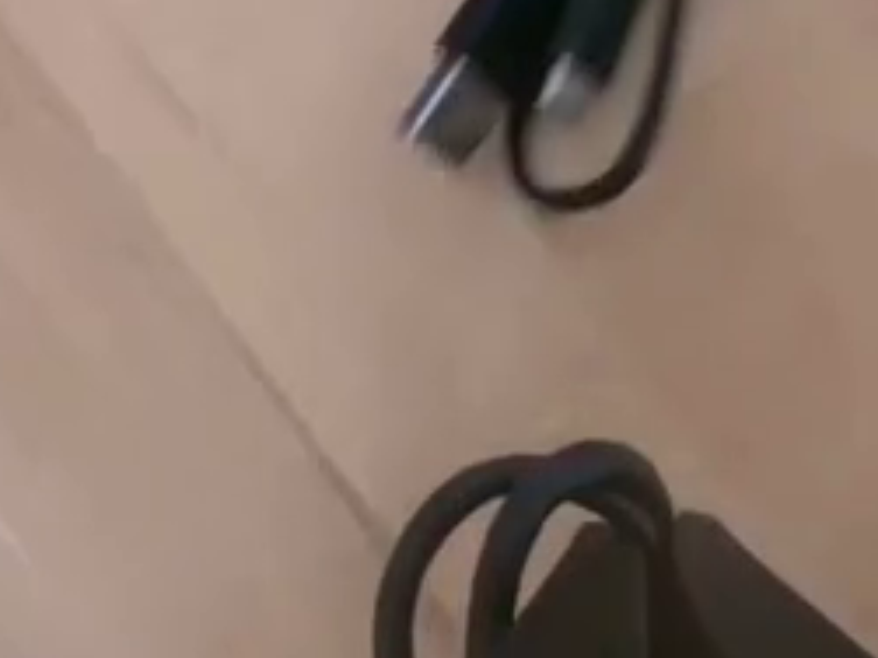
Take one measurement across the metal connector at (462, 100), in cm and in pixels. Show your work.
Real span ~ 1.3 cm
Edges: (433, 147), (480, 73)
Span in the image = sqrt((480 - 433)**2 + (147 - 73)**2) = 88 px
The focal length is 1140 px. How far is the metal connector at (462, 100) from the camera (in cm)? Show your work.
Depth = focal length * real span / span in the image = 1140 * 1.3 / 88 = 16.8 cm
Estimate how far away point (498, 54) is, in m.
0.17
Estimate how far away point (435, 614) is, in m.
0.17
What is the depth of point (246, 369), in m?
0.18
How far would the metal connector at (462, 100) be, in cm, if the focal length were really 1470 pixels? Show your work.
Depth = focal length * real span / span in the image = 1470 * 1.3 / 88 = 21.7 cm
